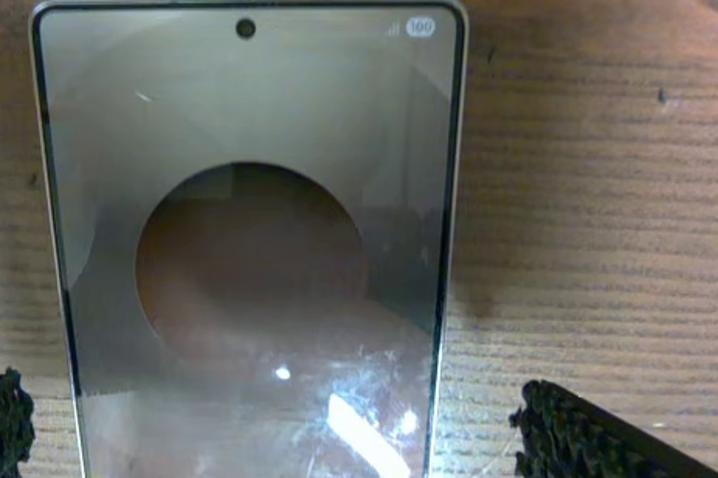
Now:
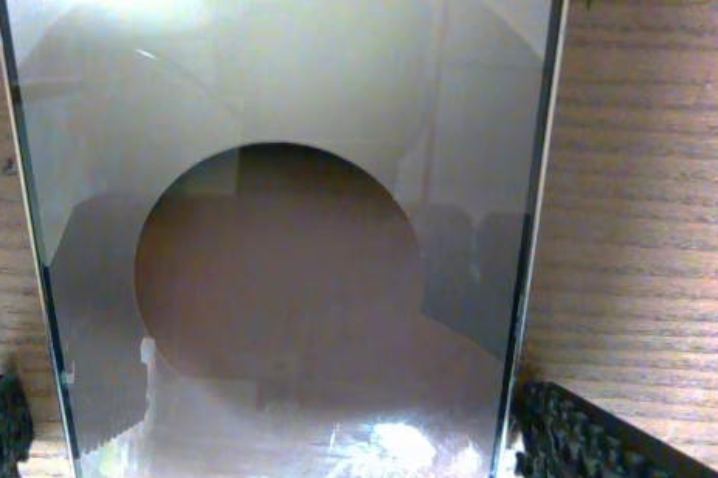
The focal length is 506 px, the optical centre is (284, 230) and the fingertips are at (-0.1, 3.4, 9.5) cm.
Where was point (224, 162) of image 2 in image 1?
[207, 176]
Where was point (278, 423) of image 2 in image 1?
[252, 392]
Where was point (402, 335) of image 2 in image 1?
[353, 318]
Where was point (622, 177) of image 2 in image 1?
[524, 191]
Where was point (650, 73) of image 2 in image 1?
[539, 112]
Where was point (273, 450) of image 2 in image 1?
[248, 416]
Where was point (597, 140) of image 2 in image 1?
[503, 162]
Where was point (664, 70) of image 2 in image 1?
[550, 109]
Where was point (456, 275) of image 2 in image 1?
[392, 268]
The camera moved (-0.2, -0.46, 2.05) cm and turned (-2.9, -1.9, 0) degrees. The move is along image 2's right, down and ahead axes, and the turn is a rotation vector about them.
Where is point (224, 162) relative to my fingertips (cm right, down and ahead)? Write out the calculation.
In image 1: (207, 176)
Lens distortion: small, but the shift is too small to rely on once the turn is undone
Estimated depth: about 7.5 cm
Right of the camera = (x - centre x) * depth / focal length = (224 - 284) * 7.5 / 506 = -0.9 cm
Down from the camera = (y - centre y) * depth / focal length = (162 - 230) * 7.5 / 506 = -1.0 cm
From the fingertips = (right, down, depth) - fingertips = (-0.9, -1.0, 7.5) - (-0.1, 3.4, 9.5) = (-0.8, -4.4, -2.0) cm
Would the fingertips close on that exact spot? no
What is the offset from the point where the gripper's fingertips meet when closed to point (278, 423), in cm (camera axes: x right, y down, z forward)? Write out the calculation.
In image 1: (252, 392)
Lens distortion: small
Corrected for the turn = (252, 392) rotated by (2.9, 1.9, 0) degrees = (269, 364)
Shift in y = 364 - 423 = -59 px
Pixels from centre = 364 - 230 = 134 px
Depth = (focal length * move down - pixels from centre * move ahead) / shift = (506 * (-0.46) - 134 * 2.05) / (-59) = (-232.76 - 274.7) / (-59) = -507.46 / (-59) = 8.6 cm
Right of the camera = (x - centre x) * depth / focal length = (278 - 284) * 8.6 / 506 = -0.1 cm
Down from the camera = (y - centre y) * depth / focal length = (423 - 230) * 8.6 / 506 = 3.3 cm
From the fingertips = (right, down, depth) - fingertips = (-0.1, 3.3, 8.6) - (-0.1, 3.4, 9.5) = (0.0, -0.1, -0.9) cm
Would the fingertips close on that exact spot? yes
